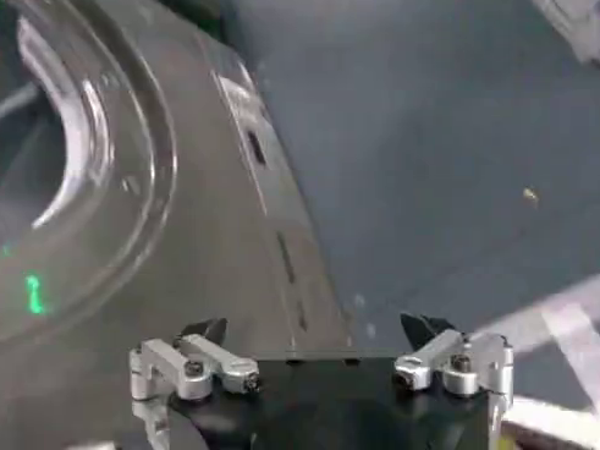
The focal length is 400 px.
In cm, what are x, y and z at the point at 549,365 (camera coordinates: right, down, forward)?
(28.9, 16.2, 46.3)

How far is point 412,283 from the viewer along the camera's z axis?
58.2 cm

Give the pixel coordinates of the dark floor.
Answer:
[458,135]

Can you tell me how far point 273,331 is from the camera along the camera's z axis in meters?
0.519

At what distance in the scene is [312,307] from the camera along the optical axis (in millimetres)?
605

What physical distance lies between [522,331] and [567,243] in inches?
4.61

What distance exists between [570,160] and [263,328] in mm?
423

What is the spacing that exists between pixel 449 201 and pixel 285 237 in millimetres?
247

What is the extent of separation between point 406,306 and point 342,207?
0.630 feet

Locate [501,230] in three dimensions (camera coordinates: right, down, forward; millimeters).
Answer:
(259, 7, 516)

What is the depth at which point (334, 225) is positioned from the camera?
68.1 centimetres

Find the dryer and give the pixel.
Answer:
(214, 184)

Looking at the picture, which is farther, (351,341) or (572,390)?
(351,341)

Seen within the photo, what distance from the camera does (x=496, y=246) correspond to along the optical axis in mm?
518

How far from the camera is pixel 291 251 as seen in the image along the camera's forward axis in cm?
62.9

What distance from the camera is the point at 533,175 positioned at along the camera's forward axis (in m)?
0.501

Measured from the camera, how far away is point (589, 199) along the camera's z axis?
461 millimetres
